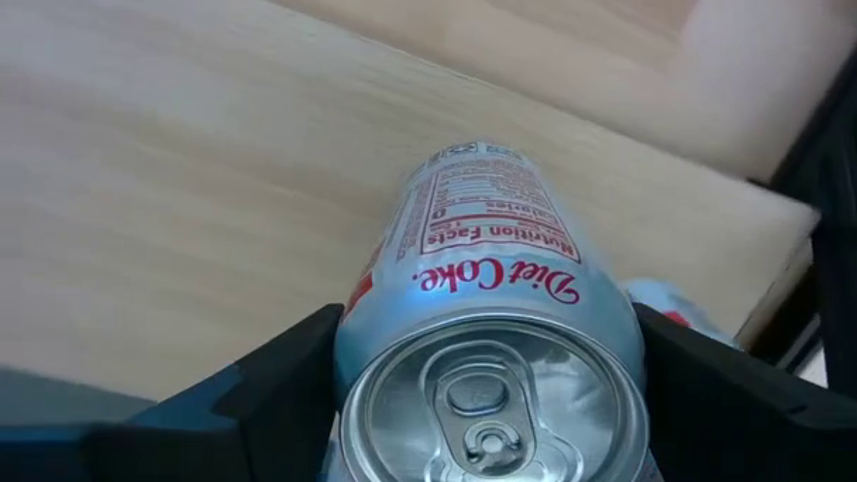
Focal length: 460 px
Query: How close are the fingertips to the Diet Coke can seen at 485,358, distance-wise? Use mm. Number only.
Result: 26
